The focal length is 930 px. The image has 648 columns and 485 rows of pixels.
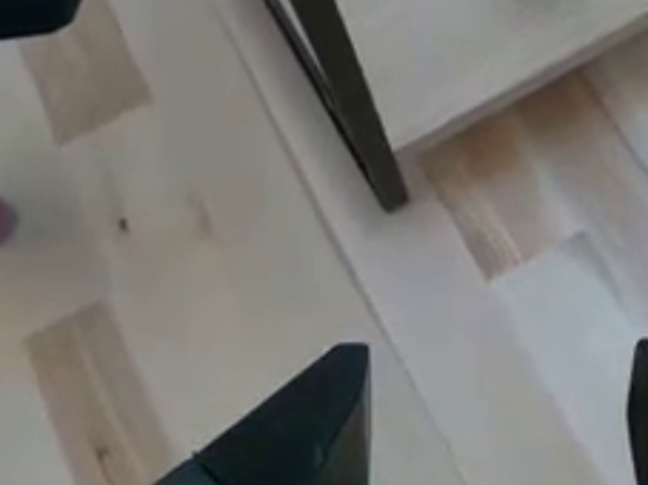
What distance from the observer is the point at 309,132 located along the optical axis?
396 millimetres

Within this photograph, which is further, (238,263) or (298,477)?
(238,263)

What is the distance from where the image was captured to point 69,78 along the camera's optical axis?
16.90 inches

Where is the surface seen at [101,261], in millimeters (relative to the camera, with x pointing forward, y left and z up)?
(397, 91, -8)

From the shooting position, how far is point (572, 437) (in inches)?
13.15

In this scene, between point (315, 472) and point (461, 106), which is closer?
point (315, 472)

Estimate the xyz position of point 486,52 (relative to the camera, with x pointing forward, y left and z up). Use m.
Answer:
(0.341, -0.061, 0.071)

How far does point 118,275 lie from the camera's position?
39.4 cm

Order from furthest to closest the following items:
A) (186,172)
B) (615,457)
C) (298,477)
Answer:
(186,172), (615,457), (298,477)

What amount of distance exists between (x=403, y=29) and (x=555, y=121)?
0.076 m

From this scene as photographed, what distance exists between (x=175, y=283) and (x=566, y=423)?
16.5 cm

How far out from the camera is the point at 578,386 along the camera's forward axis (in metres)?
0.339

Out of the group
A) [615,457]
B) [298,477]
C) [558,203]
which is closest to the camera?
[298,477]

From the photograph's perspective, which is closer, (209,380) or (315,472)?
(315,472)

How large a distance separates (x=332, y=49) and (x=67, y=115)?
205 mm

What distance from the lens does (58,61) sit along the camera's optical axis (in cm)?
43.4

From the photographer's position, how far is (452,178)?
0.376 meters

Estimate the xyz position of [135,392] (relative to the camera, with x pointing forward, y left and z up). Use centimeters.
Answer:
(37.5, 7.3, -5.9)

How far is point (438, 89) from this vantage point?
0.340 metres

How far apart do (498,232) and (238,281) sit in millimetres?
107

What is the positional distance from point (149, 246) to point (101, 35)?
0.356 ft

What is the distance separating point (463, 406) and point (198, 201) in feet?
0.461

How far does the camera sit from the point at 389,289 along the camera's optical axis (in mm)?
366
